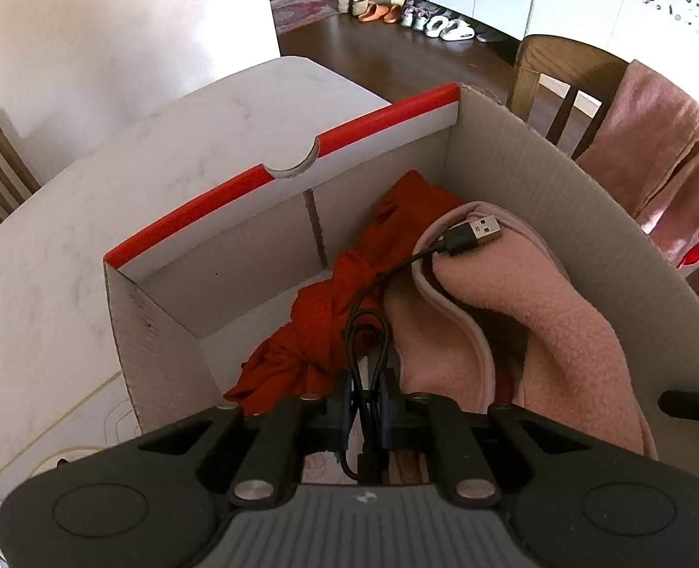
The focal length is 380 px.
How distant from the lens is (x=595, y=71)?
0.39 metres

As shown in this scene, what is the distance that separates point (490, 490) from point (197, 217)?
155mm

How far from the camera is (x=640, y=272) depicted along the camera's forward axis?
13.9cm

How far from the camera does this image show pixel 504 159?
189 mm

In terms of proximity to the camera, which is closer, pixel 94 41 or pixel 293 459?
pixel 293 459

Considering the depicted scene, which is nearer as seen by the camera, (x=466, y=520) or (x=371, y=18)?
(x=466, y=520)

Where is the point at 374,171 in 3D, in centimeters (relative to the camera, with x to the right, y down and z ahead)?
(1.4, -6.3, 20.6)

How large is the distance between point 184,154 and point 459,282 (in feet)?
0.99

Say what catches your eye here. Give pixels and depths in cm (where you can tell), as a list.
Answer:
- pink fleece (535, 301): 13.7 cm
- bench (132, 175): 33.0 cm
- looped black USB cable (369, 336)
- cardboard box (596, 215): 15.2 cm

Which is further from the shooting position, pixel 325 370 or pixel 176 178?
pixel 176 178

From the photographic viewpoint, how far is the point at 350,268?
20.6 cm

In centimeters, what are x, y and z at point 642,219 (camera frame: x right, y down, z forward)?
(39.8, -9.0, 39.5)

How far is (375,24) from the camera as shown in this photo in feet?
6.47

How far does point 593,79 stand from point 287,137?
0.44 metres

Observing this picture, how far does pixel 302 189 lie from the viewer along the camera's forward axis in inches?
7.18

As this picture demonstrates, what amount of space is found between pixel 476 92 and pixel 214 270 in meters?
0.17

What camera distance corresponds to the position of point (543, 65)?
42.8 cm

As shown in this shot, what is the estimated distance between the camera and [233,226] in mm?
178
